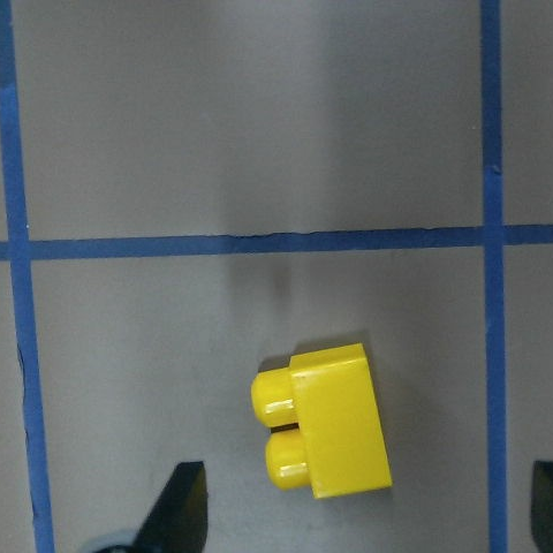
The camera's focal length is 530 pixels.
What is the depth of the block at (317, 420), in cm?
24.7
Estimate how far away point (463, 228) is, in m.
0.269
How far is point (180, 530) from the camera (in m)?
0.120
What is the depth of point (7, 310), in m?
0.269
